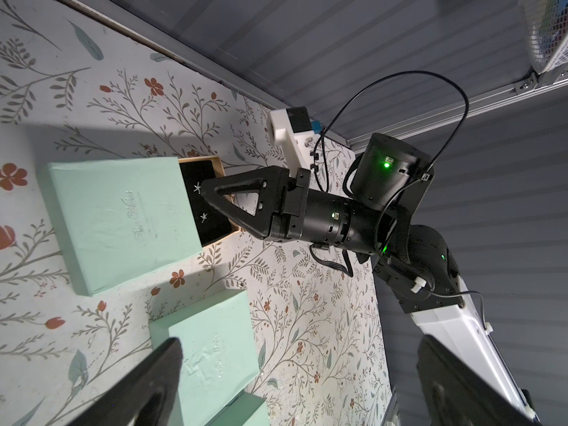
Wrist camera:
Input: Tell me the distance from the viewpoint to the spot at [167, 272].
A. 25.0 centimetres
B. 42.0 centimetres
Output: A. 25.0 centimetres
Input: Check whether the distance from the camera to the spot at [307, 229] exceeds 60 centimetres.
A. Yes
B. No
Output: B. No
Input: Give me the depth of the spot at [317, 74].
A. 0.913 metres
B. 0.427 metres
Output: B. 0.427 metres
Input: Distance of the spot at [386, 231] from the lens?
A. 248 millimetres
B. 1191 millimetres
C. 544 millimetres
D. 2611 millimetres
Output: A. 248 millimetres
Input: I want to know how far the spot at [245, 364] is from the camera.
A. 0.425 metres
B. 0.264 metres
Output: B. 0.264 metres
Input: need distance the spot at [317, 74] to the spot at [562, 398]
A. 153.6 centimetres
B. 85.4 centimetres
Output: B. 85.4 centimetres
